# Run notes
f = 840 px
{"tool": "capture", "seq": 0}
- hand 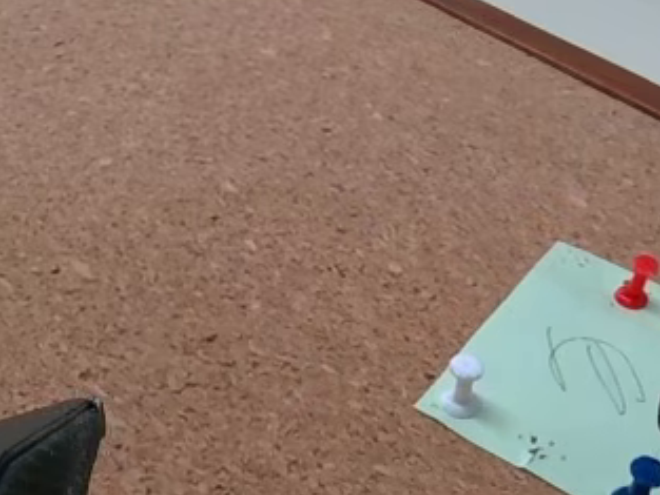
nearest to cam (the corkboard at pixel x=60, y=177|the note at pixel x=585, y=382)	The note
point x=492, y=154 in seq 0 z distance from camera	25.1 centimeters
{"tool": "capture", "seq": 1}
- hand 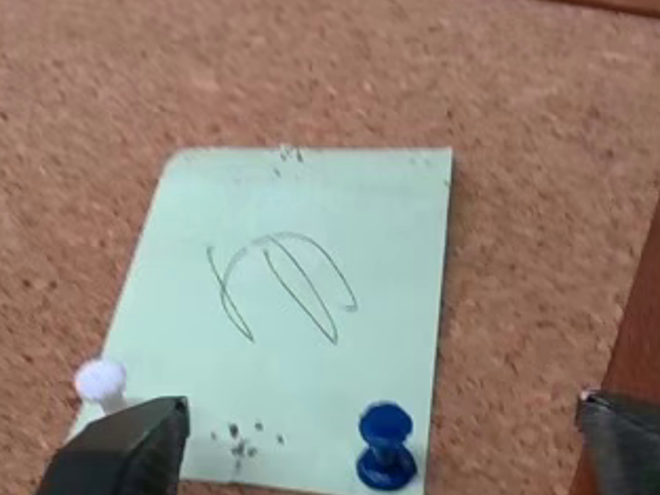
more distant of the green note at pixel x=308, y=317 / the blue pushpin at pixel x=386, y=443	The green note
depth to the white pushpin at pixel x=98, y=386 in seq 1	10.7 centimeters
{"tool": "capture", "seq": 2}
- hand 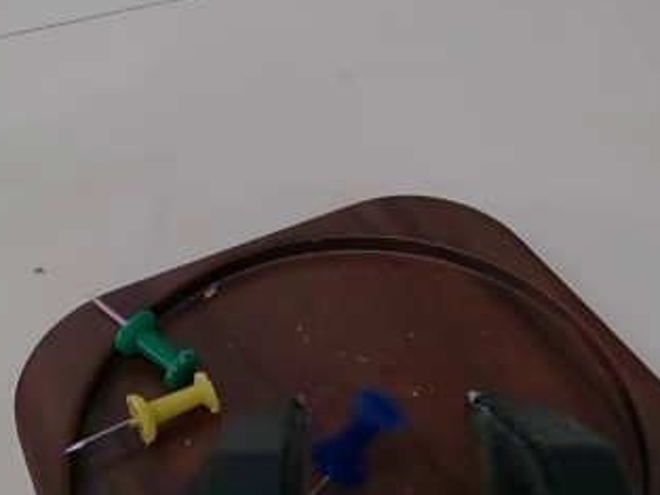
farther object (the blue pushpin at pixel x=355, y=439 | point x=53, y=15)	Point x=53, y=15
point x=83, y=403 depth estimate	13.7 centimeters
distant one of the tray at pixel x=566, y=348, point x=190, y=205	Point x=190, y=205
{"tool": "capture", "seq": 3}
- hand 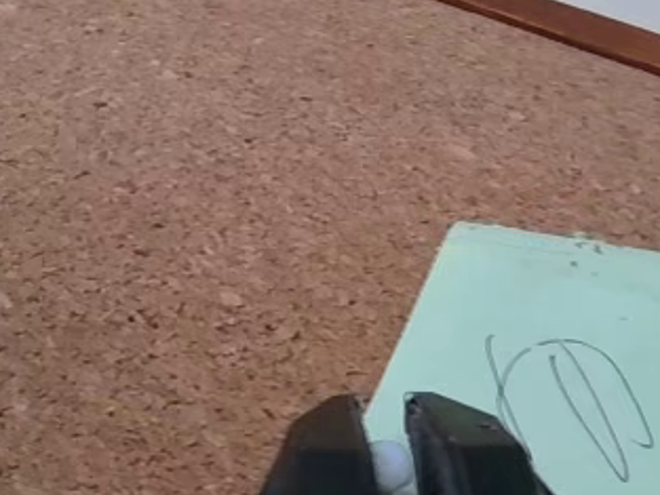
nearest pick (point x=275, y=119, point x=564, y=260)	Point x=564, y=260
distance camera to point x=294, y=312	13.1 centimeters
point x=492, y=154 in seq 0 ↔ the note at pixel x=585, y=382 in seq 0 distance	9.3 centimeters
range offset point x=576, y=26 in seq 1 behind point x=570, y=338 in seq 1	7.0 centimeters
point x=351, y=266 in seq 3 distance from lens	14.1 centimeters
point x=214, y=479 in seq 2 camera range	7.5 centimeters
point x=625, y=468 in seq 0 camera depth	15.9 centimeters
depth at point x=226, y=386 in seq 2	14.1 centimeters
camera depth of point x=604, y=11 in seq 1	20.2 centimeters
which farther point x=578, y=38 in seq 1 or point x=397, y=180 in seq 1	Point x=578, y=38 in seq 1
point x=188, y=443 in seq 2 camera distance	13.2 centimeters
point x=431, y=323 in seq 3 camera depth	13.0 centimeters
